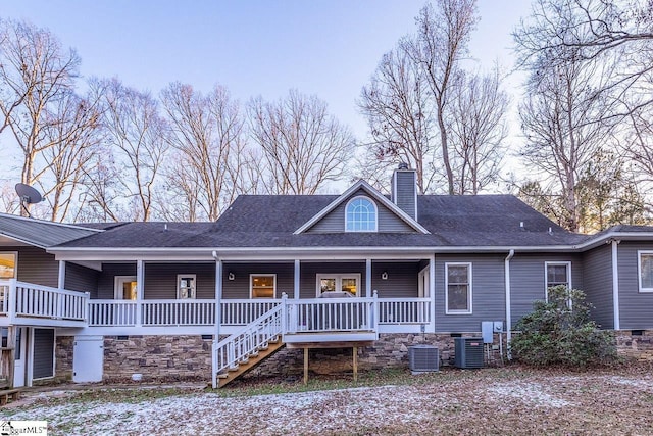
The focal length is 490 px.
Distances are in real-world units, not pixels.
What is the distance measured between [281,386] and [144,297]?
584 cm

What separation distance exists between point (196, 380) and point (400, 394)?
530cm

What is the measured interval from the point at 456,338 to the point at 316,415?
18.6ft

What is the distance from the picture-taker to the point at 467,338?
38.1ft

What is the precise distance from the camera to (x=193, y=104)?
2617cm

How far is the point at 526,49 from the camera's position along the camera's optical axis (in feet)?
34.3

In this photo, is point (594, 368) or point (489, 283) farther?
point (489, 283)

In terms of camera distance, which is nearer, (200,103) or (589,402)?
(589,402)

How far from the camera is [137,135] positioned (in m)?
25.0

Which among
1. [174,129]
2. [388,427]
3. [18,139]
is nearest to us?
[388,427]

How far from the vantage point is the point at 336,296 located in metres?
11.7

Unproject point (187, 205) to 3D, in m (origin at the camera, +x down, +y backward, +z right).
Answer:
(-0.65, -25.91, -7.39)

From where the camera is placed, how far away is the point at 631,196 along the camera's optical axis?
754 inches

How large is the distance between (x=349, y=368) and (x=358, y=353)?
522 mm

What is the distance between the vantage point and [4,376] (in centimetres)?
965

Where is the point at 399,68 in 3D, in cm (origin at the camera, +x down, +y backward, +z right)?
(-762, -2500, 373)

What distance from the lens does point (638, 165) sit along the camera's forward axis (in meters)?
17.7

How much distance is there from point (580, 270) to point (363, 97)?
15.7 meters

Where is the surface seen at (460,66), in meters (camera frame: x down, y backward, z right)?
(-7.28, -23.56, 6.47)

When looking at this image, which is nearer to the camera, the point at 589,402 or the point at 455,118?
the point at 589,402

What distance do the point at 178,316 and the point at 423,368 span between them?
6.27 metres

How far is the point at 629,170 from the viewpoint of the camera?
1836 cm

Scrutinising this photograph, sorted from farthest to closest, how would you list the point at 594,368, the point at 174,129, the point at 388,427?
1. the point at 174,129
2. the point at 594,368
3. the point at 388,427
